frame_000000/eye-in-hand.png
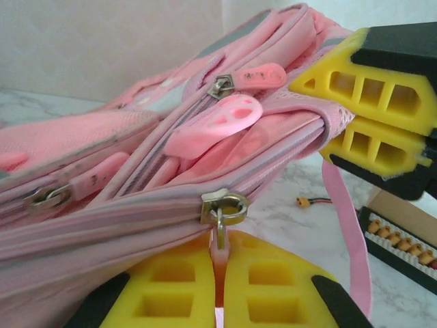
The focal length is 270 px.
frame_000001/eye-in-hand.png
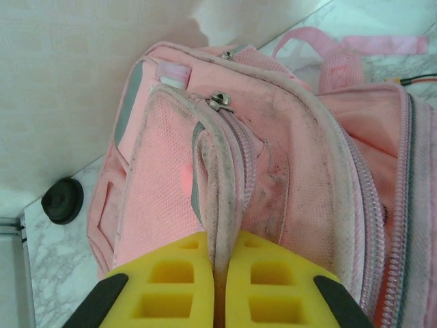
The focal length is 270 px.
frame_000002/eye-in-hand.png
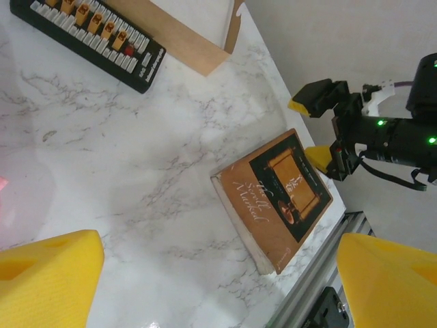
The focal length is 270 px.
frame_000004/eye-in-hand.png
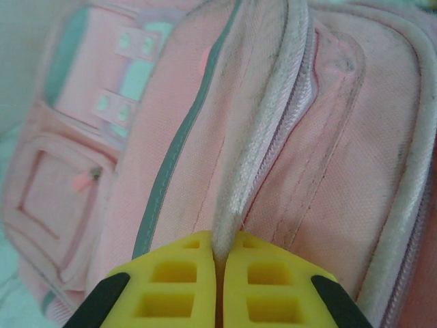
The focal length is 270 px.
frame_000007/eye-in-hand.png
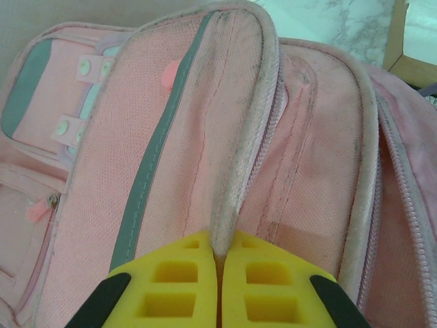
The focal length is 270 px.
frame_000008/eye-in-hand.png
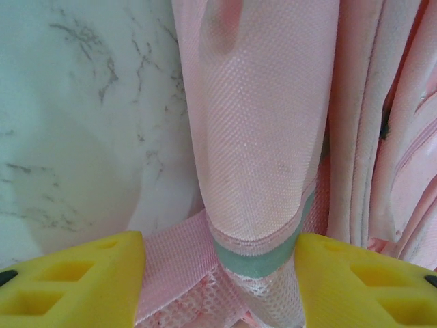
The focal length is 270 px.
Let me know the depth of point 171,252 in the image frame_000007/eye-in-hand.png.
The depth at point 171,252 in the image frame_000007/eye-in-hand.png is 0.07 m.
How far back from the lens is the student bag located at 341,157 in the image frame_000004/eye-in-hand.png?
Along the camera's viewing axis, the student bag located at 341,157 in the image frame_000004/eye-in-hand.png is 0.10 m out.
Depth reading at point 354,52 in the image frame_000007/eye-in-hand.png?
The picture puts point 354,52 in the image frame_000007/eye-in-hand.png at a depth of 0.40 m.
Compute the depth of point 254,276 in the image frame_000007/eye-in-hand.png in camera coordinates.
By my estimate, point 254,276 in the image frame_000007/eye-in-hand.png is 0.07 m from the camera.
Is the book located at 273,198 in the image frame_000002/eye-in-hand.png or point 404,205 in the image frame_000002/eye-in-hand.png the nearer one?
Between the book located at 273,198 in the image frame_000002/eye-in-hand.png and point 404,205 in the image frame_000002/eye-in-hand.png, the lens is nearest to the book located at 273,198 in the image frame_000002/eye-in-hand.png.
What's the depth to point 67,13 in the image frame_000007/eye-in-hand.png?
The range from the camera to point 67,13 in the image frame_000007/eye-in-hand.png is 0.32 m.
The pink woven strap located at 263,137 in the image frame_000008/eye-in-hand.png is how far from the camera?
From where the picture was taken, the pink woven strap located at 263,137 in the image frame_000008/eye-in-hand.png is about 0.07 m away.
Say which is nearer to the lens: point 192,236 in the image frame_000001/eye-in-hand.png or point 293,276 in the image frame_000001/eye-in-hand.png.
In the depth comparison of point 192,236 in the image frame_000001/eye-in-hand.png and point 293,276 in the image frame_000001/eye-in-hand.png, the closer one is point 293,276 in the image frame_000001/eye-in-hand.png.
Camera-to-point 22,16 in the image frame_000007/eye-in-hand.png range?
In camera coordinates, point 22,16 in the image frame_000007/eye-in-hand.png has a depth of 0.31 m.
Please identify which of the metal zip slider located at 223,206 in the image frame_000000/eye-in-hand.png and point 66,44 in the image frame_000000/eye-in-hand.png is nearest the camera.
In the depth comparison of the metal zip slider located at 223,206 in the image frame_000000/eye-in-hand.png and point 66,44 in the image frame_000000/eye-in-hand.png, the closer one is the metal zip slider located at 223,206 in the image frame_000000/eye-in-hand.png.
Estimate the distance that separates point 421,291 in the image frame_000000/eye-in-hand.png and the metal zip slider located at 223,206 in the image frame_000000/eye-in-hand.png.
As the crow flies, point 421,291 in the image frame_000000/eye-in-hand.png to the metal zip slider located at 223,206 in the image frame_000000/eye-in-hand.png is 0.39 m.
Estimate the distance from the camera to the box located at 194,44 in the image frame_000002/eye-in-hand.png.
The distance from the camera to the box located at 194,44 in the image frame_000002/eye-in-hand.png is 0.34 m.
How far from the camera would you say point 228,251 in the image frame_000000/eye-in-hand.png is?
From where the picture was taken, point 228,251 in the image frame_000000/eye-in-hand.png is about 0.07 m away.
